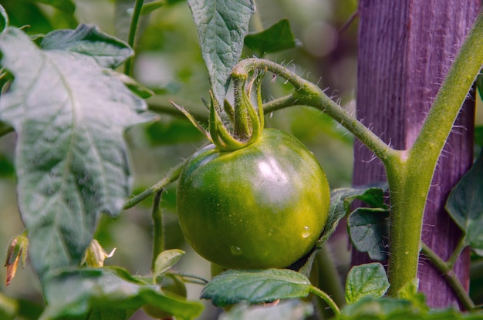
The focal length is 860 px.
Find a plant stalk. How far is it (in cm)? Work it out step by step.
Position in the image: (157, 228)
Edge pixels: (153, 271), (159, 190)
Apparent size = √((159 - 153)² + (271 - 190)²) = 81 px
Actual size ≈ 3.2 cm
Depth = focal length × actual size / apparent size = 860 × 3.2 / 81 = 34.0 cm
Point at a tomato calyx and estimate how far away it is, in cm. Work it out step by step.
Position in the image: (236, 115)
Edge pixels: (211, 141), (264, 72)
Apparent size = √((264 - 211)² + (141 - 72)²) = 87 px
Actual size ≈ 3.1 cm
Depth = focal length × actual size / apparent size = 860 × 3.1 / 87 = 30.6 cm
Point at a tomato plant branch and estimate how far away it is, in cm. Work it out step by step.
Position in the image: (315, 101)
Edge pixels: (241, 61), (396, 153)
Apparent size = √((396 - 241)² + (153 - 61)²) = 180 px
Actual size ≈ 6.6 cm
Depth = focal length × actual size / apparent size = 860 × 6.6 / 180 = 31.5 cm
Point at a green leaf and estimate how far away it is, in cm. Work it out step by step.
Position in the image: (255, 286)
Edge pixels: (201, 291), (309, 283)
Apparent size = √((309 - 201)² + (291 - 283)²) = 108 px
Actual size ≈ 3.6 cm
Depth = focal length × actual size / apparent size = 860 × 3.6 / 108 = 28.7 cm
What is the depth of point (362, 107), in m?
0.372
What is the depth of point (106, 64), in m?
0.281
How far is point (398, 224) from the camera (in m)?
0.313
